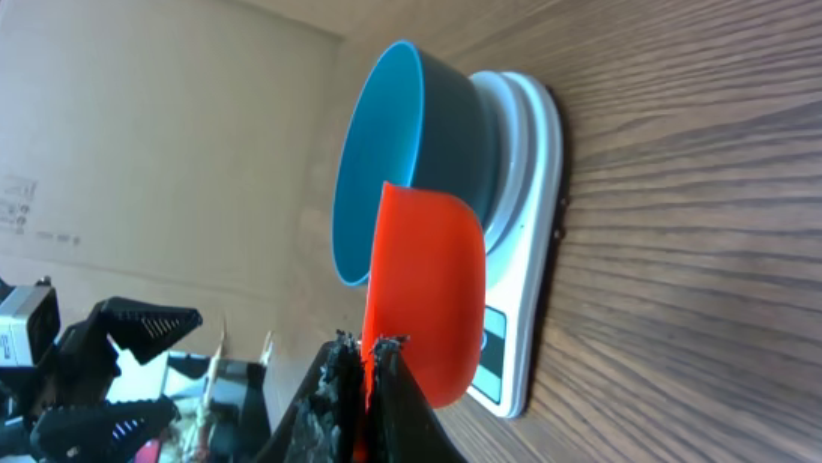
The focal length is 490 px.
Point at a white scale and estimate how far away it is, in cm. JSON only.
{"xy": [519, 224], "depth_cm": 29.4}
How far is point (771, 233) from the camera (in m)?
0.18
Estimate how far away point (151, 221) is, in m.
1.06
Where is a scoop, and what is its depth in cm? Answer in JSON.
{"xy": [426, 290], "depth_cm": 11.6}
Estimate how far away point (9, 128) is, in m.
0.96
